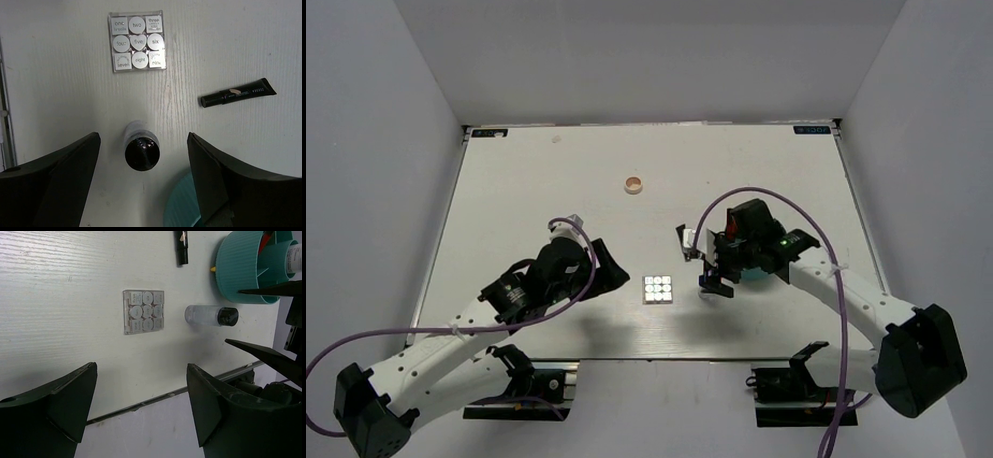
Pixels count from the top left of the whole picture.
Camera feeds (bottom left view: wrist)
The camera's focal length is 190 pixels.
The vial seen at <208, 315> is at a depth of thirty-one centimetres.
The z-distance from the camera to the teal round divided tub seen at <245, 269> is thirty-one centimetres.
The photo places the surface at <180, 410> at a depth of thirty-nine centimetres.
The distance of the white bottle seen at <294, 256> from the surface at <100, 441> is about forty-three centimetres.
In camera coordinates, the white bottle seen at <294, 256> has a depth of twenty-nine centimetres.
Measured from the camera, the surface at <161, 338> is thirty-three centimetres away.
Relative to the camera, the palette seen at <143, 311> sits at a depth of twenty-nine centimetres.
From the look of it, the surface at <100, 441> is twenty-nine centimetres from the camera.
